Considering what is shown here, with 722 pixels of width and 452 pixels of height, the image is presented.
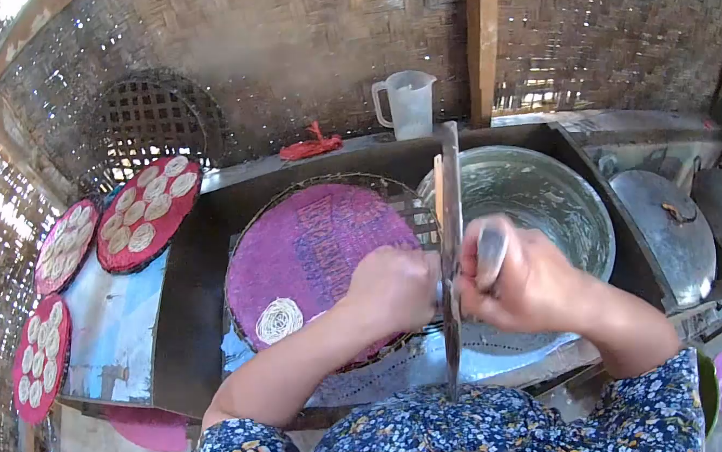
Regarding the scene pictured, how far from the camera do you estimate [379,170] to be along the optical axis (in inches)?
34.96

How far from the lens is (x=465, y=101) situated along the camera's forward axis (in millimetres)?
849

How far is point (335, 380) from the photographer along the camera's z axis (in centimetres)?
63.1

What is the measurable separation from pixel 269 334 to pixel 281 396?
21.4 centimetres

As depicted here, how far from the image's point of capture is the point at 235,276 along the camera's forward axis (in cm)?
57.1

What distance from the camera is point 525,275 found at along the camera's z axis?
0.202 meters

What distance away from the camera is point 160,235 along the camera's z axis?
615mm

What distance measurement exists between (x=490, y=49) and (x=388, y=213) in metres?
0.440

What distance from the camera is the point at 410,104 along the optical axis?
2.552ft

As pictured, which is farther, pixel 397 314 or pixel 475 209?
pixel 475 209

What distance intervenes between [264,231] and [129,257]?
328 mm

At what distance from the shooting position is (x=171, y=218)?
2.094 feet

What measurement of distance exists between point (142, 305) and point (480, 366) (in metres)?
0.681

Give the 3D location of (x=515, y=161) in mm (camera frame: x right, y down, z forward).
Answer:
(361, -154, 711)

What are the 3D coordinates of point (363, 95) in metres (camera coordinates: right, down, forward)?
(0.006, -0.341, 0.823)

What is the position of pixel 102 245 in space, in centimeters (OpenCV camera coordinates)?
(-65.0, 4.5, 64.6)

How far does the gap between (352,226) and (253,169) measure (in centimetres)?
48.6

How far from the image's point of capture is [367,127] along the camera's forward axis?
3.016 ft

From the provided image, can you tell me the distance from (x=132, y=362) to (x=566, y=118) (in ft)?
4.179
